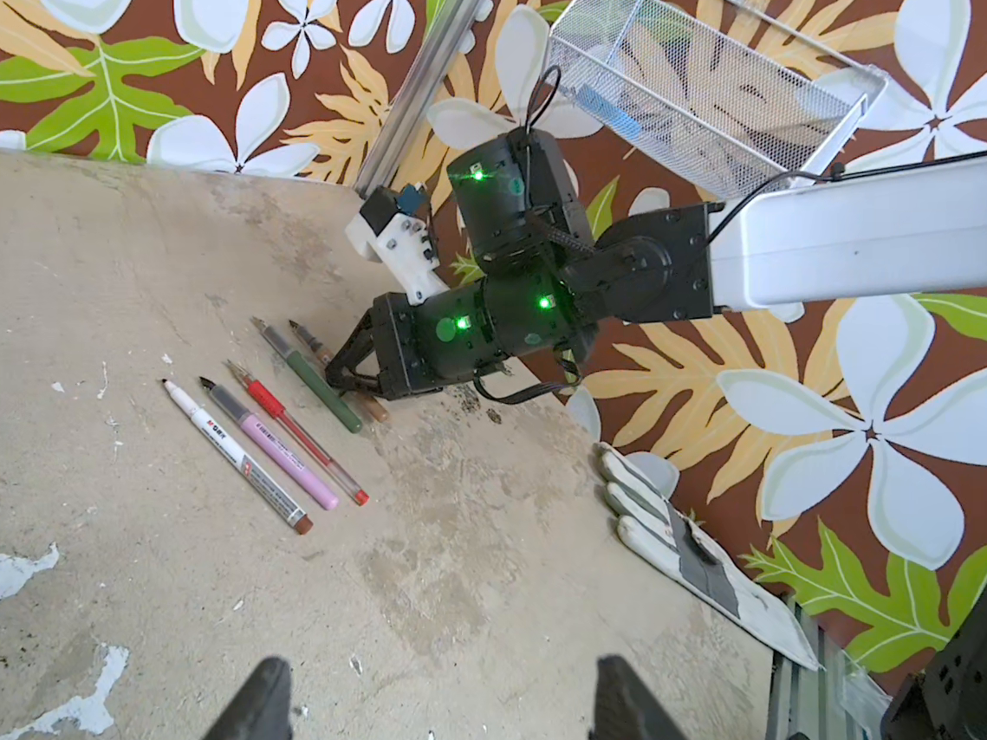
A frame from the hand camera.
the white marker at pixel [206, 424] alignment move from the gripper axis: Left by 14.7 centimetres; down by 10.8 centimetres
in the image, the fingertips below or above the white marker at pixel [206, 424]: Below
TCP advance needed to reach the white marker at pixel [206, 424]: 24.6 centimetres
